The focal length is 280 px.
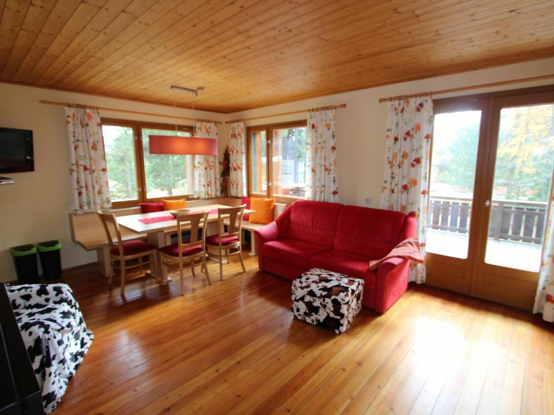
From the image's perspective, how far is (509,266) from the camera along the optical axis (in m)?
3.08

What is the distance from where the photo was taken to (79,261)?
13.9 feet

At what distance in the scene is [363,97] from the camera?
3932 millimetres

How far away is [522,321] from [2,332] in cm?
394

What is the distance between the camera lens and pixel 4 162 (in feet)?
11.1

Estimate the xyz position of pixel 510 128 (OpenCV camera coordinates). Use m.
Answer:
(2.46, -0.84, 2.98)

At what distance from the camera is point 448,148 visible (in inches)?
134

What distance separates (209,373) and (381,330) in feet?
5.24

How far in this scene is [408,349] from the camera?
240cm

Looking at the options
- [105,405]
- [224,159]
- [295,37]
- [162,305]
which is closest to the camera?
[105,405]

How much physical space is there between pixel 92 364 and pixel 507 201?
4247 mm

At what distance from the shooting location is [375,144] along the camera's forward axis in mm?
3896

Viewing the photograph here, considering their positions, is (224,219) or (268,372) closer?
(268,372)

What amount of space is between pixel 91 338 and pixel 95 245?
1578mm

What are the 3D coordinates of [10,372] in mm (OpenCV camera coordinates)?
(-766, 475, 811)

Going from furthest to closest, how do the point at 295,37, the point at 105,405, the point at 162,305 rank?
the point at 162,305
the point at 295,37
the point at 105,405

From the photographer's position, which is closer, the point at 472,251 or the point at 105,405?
the point at 105,405

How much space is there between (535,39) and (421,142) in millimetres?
1283

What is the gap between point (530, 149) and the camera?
114 inches

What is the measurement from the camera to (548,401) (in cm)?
188

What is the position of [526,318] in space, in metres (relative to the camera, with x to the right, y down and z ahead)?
(2.54, 1.12, 2.87)

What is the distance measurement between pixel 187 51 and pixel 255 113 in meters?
2.85

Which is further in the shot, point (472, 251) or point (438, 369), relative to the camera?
point (472, 251)
